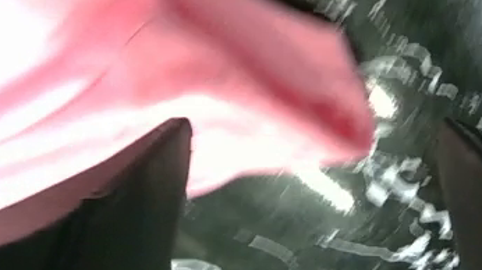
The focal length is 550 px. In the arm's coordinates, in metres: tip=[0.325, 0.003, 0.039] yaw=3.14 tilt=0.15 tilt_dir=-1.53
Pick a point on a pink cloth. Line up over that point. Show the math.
Pink cloth: at (39, 28)
Spot straight below the gripper: (313, 64)
Offset right in the picture ≈ -0.073 m
Offset up in the picture ≈ 0.024 m
Picture right, in the arm's axes = (cos(yaw), sin(yaw)) = (cos(3.14), sin(3.14)) = (-1.000, 0.002)
Picture up, in the arm's axes = (-sin(yaw), cos(yaw)) = (-0.002, -1.000)
Move = offset right * picture right + offset up * picture up = -0.073 * (-1.000, 0.002) + 0.024 * (-0.002, -1.000) = (0.073, -0.024) m
Goal = tip + move = (0.325, 0.003) + (0.073, -0.024) = (0.398, -0.021) m
Distance to move = sqrt(0.073^2 + (-0.024)^2) = 0.077 m
Already lined up (within 0.02 m)? 0.077 >= 0.02, so no
